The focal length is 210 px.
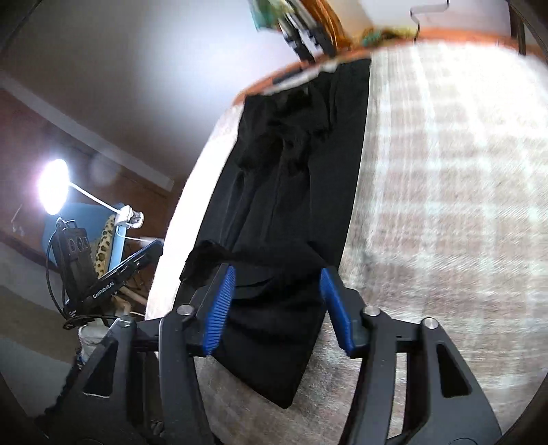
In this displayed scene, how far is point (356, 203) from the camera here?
17.8cm

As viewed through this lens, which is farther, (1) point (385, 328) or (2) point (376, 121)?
(2) point (376, 121)

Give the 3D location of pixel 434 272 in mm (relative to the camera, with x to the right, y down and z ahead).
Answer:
(114, 39, 114)

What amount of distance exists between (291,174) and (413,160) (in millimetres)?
127

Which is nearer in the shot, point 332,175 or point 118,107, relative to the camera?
point 332,175

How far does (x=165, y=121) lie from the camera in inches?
28.91

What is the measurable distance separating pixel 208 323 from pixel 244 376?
15.3 centimetres

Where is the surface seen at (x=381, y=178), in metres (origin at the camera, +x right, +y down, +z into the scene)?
(0.095, -0.035, 0.169)

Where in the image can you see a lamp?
[53,186]

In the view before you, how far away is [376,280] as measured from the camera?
142 millimetres

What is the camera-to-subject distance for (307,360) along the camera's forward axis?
0.467ft

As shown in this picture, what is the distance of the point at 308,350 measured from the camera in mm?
146

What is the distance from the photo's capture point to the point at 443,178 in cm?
13.0

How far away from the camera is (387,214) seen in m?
0.15

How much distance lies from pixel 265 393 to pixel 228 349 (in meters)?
0.07

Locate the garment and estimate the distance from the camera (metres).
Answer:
[294, 170], 0.223 metres

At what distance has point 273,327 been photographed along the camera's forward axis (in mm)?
170

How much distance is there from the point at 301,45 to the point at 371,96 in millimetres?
196

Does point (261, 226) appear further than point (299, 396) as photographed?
Yes
